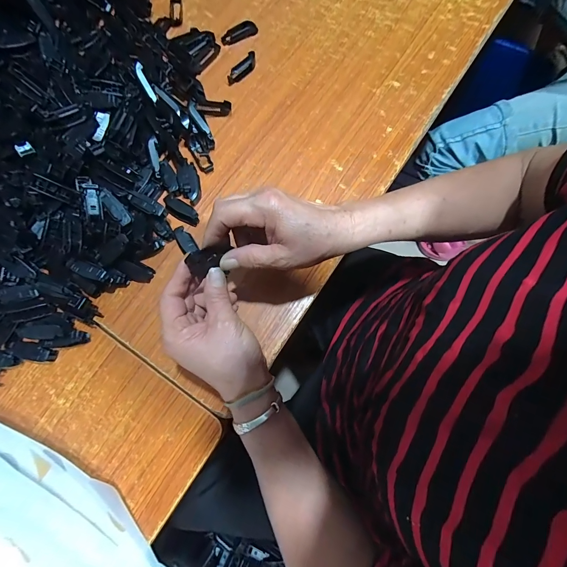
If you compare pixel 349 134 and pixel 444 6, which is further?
pixel 444 6

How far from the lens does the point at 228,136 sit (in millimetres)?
413

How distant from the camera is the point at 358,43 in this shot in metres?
0.44

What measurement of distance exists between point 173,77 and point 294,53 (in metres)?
0.18

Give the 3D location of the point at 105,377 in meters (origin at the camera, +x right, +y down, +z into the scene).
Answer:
(-0.203, 0.107, 0.342)

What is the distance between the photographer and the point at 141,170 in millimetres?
390

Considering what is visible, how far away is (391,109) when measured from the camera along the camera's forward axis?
414 millimetres

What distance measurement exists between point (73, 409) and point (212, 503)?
0.775 feet

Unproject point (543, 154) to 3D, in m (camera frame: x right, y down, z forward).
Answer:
(0.248, -0.123, 0.286)

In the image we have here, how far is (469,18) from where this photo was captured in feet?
1.46

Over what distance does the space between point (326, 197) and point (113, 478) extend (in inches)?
15.83

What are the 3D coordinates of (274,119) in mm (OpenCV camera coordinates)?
(-12, -228, 418)

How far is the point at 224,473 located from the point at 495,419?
37.8 cm

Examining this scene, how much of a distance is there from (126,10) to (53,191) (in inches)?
13.19

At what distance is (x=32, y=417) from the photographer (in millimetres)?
331

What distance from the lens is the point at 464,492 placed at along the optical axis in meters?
0.18

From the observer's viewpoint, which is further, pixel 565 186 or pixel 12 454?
pixel 12 454

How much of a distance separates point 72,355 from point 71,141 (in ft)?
0.80

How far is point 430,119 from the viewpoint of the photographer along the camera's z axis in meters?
0.41

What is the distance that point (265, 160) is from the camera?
0.40 meters

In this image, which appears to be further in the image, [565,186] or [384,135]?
[384,135]

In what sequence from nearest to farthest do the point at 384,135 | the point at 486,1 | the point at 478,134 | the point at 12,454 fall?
the point at 12,454 < the point at 384,135 < the point at 486,1 < the point at 478,134

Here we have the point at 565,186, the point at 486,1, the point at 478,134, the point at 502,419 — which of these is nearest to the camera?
the point at 502,419
